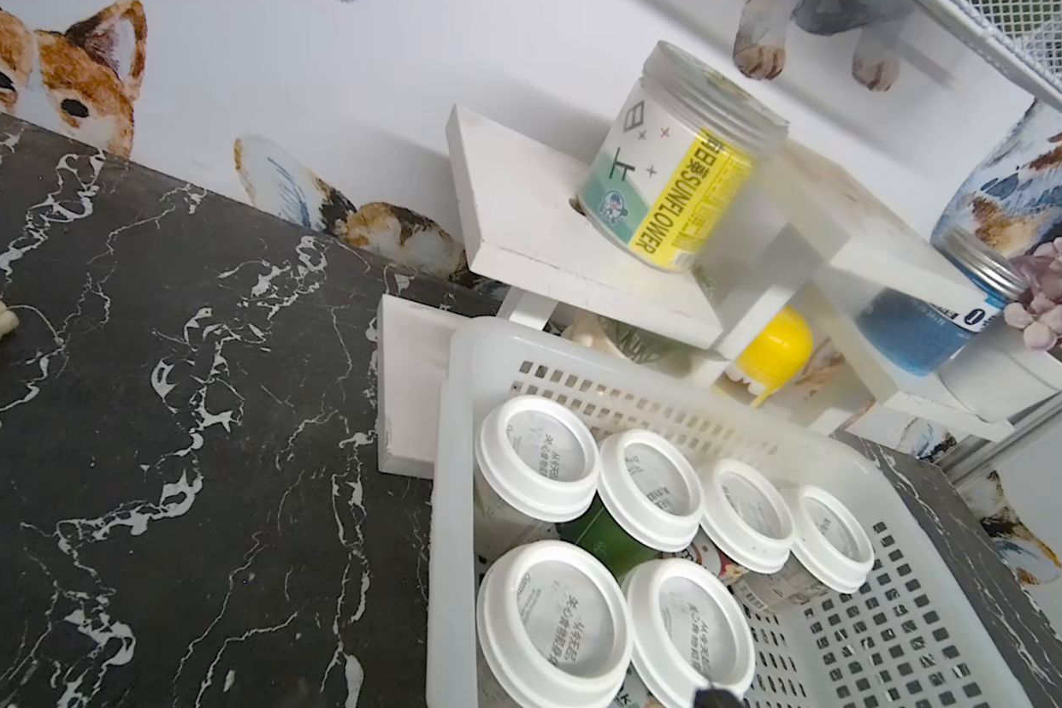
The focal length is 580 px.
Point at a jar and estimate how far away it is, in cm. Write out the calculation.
Pixel: (679, 171)
Edge pixels: (612, 124), (731, 201)
Size in the image = √((731 - 612)² + (201 - 124)²) = 142 px
Physical size ≈ 7.5 cm
Depth = focal length × physical size / size in the image = 580 × 7.5 / 142 = 30.6 cm
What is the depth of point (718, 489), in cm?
35.0
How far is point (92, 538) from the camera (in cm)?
26.1
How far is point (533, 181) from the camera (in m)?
0.333
